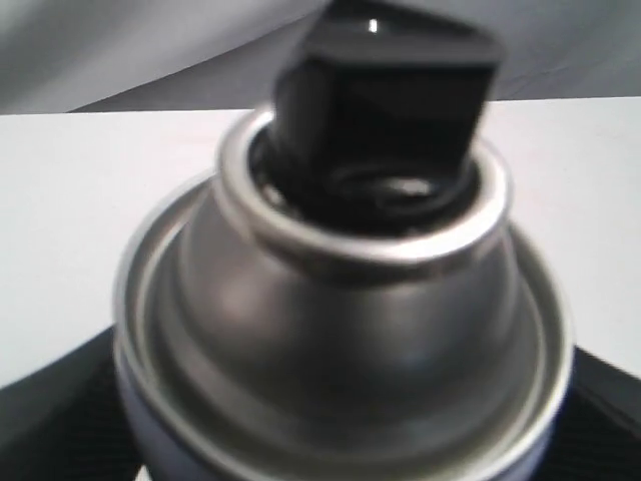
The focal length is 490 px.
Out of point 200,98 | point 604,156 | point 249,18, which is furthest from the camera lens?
point 200,98

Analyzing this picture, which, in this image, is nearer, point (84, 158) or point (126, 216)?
point (126, 216)

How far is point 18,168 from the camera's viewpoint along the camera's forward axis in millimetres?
286

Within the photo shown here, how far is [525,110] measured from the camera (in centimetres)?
40.5

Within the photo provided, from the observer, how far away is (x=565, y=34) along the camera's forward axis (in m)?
0.693

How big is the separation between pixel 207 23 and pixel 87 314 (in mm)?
437

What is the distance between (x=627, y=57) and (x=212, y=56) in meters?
0.610

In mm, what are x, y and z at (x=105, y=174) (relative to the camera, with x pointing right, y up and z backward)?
(-124, 25, -290)

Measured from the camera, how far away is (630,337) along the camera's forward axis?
0.232 m

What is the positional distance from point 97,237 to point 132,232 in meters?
0.017

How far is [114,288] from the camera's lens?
22.0 centimetres

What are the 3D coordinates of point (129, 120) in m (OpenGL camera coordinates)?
(-0.129, 0.066, -0.337)

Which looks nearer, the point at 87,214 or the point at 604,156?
the point at 87,214

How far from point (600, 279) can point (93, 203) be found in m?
0.272

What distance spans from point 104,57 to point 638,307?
553 mm

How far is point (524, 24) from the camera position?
0.666m

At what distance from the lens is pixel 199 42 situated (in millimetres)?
575

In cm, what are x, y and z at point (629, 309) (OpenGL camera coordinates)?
(15.4, -4.5, -24.6)

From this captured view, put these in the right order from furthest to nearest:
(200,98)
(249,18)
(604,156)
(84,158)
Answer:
(200,98) > (249,18) > (604,156) > (84,158)

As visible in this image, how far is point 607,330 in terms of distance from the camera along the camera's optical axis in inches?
9.23

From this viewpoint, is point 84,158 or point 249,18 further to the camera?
point 249,18

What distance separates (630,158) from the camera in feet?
1.178

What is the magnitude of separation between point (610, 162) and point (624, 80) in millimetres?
530
